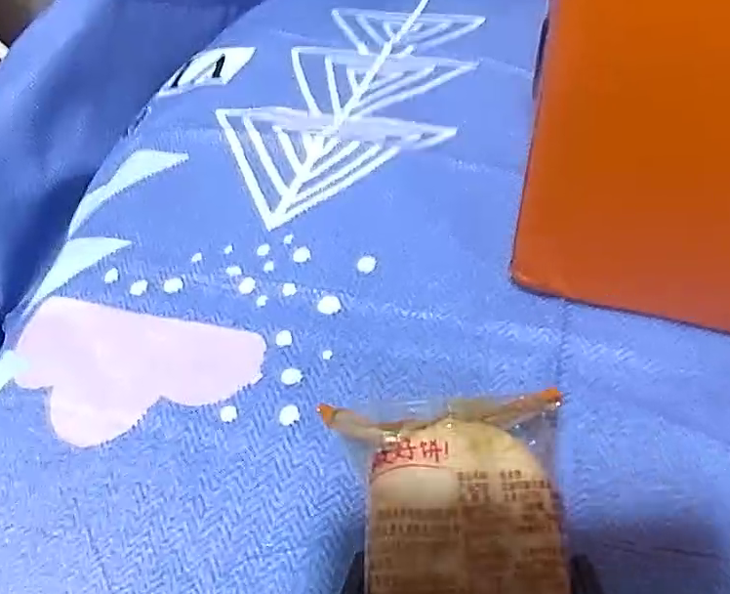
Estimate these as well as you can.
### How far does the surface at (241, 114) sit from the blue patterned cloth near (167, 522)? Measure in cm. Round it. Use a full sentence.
Measured point to point, the blue patterned cloth near (167, 522) and the surface at (241, 114) are 18 centimeters apart.

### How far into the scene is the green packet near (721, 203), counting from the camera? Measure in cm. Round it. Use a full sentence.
I can't see the green packet here.

